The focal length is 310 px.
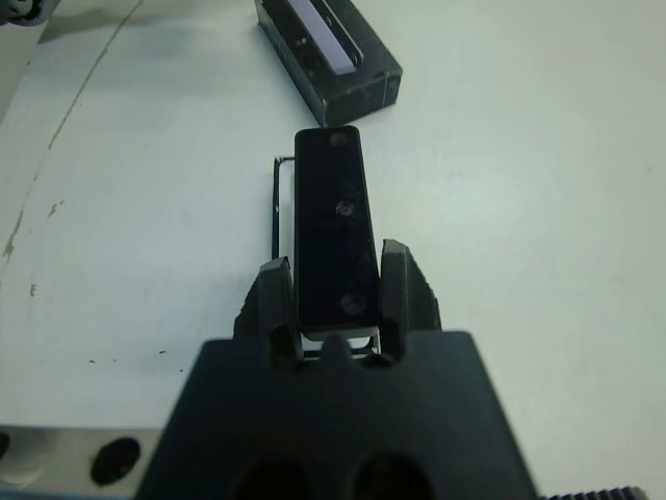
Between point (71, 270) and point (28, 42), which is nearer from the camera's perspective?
point (71, 270)

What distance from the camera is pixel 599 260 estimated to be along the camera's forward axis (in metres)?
0.175

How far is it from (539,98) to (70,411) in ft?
1.094

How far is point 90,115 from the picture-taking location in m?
0.202

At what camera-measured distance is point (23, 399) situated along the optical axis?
0.150 metres

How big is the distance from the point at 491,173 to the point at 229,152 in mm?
164

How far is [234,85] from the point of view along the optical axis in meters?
0.210

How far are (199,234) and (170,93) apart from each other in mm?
109

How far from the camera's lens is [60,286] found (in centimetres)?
16.7

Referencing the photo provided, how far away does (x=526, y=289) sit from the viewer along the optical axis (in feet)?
0.556

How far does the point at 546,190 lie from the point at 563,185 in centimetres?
1.2

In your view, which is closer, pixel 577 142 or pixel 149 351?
pixel 149 351

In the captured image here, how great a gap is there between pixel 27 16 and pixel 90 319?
21.6cm

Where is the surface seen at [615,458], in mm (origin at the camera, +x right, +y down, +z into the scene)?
(131, 92, 144)

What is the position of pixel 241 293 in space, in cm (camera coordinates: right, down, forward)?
(-5.5, 1.4, 16.8)

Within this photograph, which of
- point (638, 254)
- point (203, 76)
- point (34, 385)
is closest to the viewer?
point (34, 385)

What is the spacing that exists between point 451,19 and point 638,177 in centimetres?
17.3

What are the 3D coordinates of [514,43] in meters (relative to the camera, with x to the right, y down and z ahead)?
(0.127, -0.166, 0.226)

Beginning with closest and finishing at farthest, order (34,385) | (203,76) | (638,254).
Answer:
(34,385) < (638,254) < (203,76)

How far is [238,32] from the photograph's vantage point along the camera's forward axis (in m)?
0.226

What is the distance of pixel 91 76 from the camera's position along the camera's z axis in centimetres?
21.2

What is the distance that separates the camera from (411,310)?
0.258ft
